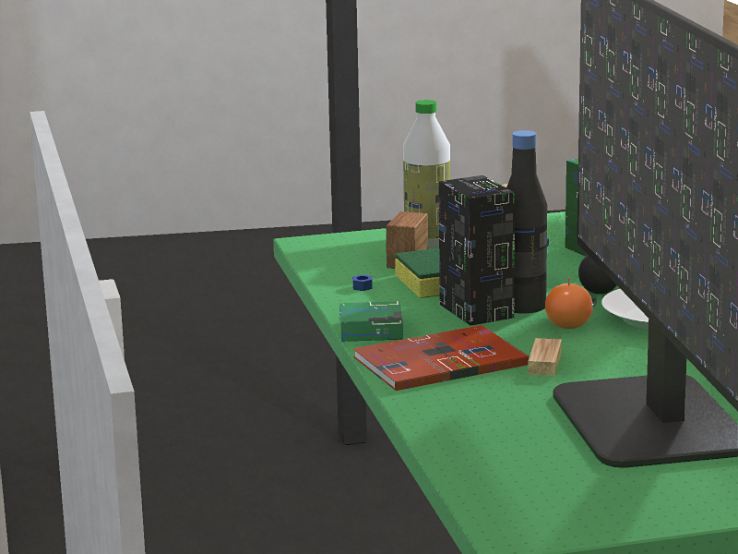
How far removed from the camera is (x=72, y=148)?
5.714 m

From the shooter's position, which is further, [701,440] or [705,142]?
[701,440]

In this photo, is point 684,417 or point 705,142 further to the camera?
point 684,417

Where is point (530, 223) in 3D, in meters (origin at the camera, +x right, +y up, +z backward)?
(0.205, 0.067, -2.294)

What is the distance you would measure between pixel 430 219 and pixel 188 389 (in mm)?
2112

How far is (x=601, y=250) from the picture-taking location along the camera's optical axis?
2105 millimetres

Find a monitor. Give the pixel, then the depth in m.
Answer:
(660, 227), 1.891 m

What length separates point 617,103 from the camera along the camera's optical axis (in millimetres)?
2003

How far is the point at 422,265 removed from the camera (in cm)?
242.0

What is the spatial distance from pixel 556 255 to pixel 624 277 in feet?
1.745

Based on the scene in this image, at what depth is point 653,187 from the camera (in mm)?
1902

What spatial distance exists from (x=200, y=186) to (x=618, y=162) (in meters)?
3.885

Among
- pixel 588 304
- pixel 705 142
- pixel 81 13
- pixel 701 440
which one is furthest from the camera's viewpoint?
pixel 81 13

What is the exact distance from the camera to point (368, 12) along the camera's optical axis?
570.7 cm

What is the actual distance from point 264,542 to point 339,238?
1296 mm

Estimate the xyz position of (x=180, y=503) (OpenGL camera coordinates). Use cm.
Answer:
(-41.3, -49.6, -396.4)

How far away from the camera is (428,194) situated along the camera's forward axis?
257.0 centimetres

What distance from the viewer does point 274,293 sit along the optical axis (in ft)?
17.304

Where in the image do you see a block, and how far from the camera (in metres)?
[544,356], 2.139 metres
